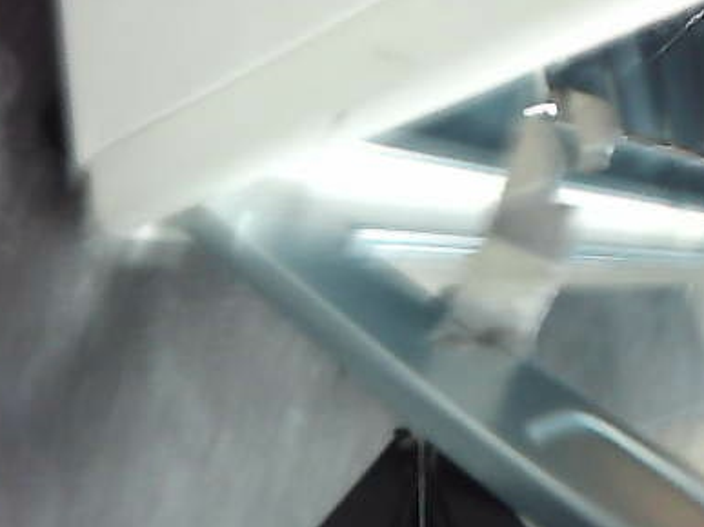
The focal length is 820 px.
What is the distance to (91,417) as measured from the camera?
178mm

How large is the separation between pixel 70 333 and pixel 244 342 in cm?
4.5

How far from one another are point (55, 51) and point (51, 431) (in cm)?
8.4

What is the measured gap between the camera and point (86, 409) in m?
0.177

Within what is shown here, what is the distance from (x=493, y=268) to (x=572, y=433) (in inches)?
1.15

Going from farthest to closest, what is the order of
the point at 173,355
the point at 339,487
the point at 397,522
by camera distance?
the point at 339,487 → the point at 173,355 → the point at 397,522

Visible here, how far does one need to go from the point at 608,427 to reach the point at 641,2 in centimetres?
6.8

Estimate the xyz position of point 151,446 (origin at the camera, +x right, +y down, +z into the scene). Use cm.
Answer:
(-4.3, 4.0, 18.6)

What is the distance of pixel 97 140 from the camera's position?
0.140 m

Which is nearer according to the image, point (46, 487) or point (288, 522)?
point (46, 487)

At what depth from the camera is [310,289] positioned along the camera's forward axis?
0.143m

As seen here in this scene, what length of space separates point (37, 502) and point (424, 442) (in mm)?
92

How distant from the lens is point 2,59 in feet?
0.601

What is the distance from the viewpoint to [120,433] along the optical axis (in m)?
0.181

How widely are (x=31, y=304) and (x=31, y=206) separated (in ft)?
0.069

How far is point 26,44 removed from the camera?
18.8 centimetres

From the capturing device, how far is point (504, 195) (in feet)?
0.433

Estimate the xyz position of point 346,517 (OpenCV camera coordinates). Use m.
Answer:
(-0.001, 0.028, 0.092)

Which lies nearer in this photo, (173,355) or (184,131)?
(184,131)

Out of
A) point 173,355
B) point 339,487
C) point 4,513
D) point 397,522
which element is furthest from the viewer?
point 339,487

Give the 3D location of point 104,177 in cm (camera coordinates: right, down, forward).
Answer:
(-4.0, -1.4, 13.9)

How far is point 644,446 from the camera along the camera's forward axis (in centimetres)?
12.5

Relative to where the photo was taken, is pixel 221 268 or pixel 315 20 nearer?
pixel 315 20
